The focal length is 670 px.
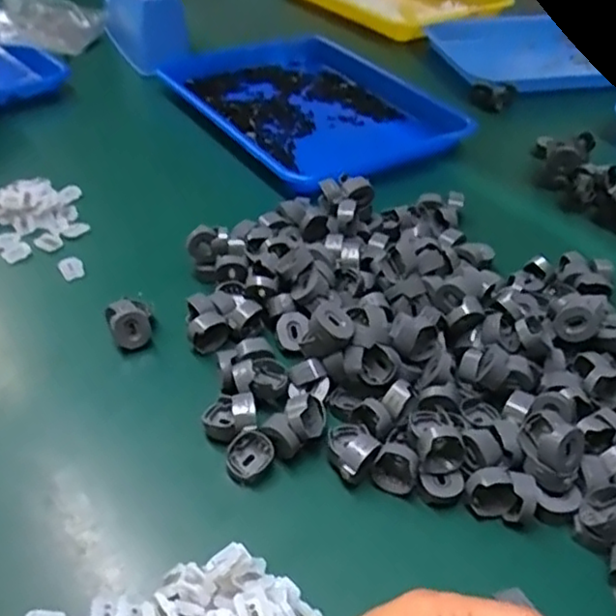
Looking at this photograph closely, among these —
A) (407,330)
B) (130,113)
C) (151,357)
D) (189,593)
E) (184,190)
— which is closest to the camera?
(189,593)

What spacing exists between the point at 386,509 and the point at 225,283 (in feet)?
0.685

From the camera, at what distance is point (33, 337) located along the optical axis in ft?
1.598

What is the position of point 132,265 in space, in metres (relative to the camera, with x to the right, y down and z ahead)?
(-0.154, -0.037, 0.582)

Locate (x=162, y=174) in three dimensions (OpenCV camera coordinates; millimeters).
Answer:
(-160, -147, 736)

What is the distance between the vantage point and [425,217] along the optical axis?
57.9cm

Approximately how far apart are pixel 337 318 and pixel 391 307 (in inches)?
2.21

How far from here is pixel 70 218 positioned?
0.593m

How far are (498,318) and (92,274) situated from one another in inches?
12.69

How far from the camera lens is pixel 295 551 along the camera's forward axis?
36.8 cm

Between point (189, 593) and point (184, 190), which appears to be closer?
point (189, 593)

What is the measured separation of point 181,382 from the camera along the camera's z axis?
1.514 ft

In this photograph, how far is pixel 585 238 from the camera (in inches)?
24.68

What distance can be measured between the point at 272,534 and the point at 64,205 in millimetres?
375

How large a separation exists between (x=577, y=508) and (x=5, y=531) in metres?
0.331

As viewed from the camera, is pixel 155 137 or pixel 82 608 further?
pixel 155 137

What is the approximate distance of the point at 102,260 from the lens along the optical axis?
0.562 metres

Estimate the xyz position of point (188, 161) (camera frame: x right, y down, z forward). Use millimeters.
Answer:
(-134, -163, 743)

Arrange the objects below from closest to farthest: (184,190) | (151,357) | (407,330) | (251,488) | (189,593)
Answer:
(189,593) → (251,488) → (407,330) → (151,357) → (184,190)

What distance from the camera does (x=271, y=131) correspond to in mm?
720

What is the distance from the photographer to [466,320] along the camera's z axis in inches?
18.12

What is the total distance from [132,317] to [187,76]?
461mm

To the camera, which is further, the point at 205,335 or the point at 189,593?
the point at 205,335
